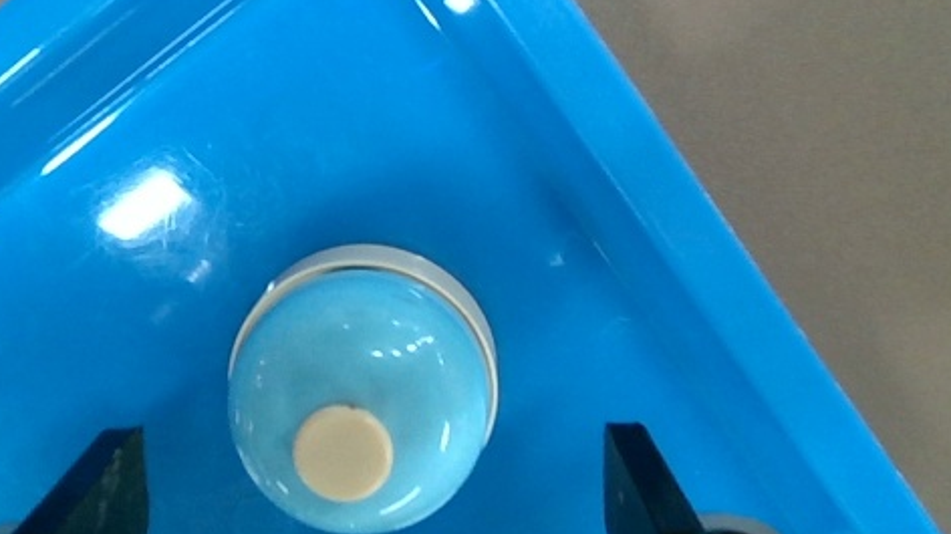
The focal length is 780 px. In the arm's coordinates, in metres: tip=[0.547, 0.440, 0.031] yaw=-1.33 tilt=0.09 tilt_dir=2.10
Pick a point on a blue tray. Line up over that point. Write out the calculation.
Blue tray: pixel (315, 47)
Where the gripper would land: (374, 440)
Gap right in the image ~ -0.017 m
Gap up in the image ~ 0.082 m
Image right, in the arm's axes = (cos(yaw), sin(yaw)) = (cos(-1.33), sin(-1.33)) = (0.238, -0.971)
Image up, in the arm's axes = (-sin(yaw), cos(yaw)) = (0.971, 0.238)
Move = gap right * image right + gap up * image up = -0.017 * (0.238, -0.971) + 0.082 * (0.971, 0.238) = (0.076, 0.036) m
Goal = tip + move = (0.547, 0.440) + (0.076, 0.036) = (0.623, 0.476) m
Distance to move = sqrt(0.076**2 + 0.036**2) = 0.084 m
Already lined up (within 0.02 m)? 0.084 >= 0.02, so no
